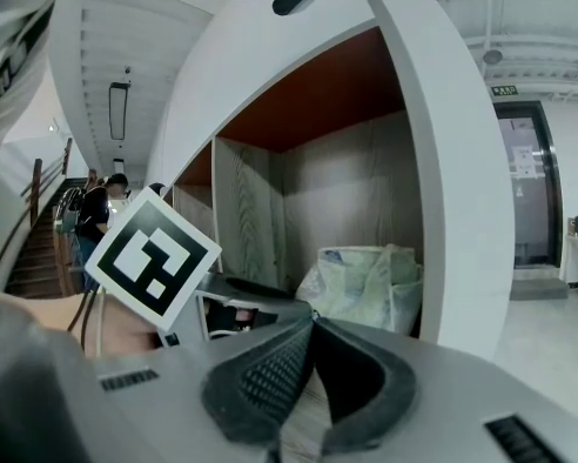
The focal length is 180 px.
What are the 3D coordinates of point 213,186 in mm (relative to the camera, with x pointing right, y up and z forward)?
(-109, 64, 243)

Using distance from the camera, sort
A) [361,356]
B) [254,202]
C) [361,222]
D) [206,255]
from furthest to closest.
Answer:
[254,202], [361,222], [206,255], [361,356]

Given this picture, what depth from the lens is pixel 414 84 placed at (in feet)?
0.221

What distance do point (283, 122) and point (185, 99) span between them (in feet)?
3.888

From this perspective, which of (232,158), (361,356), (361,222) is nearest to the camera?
(361,356)

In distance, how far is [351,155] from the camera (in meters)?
0.227

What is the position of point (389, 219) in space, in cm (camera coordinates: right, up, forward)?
(12.5, 1.6, 20.0)

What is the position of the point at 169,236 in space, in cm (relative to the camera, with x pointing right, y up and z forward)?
(-7.8, -0.3, 10.7)

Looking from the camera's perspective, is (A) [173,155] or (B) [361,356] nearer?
(B) [361,356]

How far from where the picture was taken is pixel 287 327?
0.093m

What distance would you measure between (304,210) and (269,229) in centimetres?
6.9

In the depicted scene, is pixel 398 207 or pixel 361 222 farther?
pixel 361 222

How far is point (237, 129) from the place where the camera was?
8.87 inches

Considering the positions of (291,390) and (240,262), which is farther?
(240,262)

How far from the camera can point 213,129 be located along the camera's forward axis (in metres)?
0.549

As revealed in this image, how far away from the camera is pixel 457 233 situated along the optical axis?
0.142m

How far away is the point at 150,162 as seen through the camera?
2341 mm

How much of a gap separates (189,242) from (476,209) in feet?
0.867

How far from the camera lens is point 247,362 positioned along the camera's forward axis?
0.192 ft

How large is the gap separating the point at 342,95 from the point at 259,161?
175mm

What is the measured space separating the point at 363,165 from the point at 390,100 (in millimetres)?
88

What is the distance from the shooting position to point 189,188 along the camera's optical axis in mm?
481
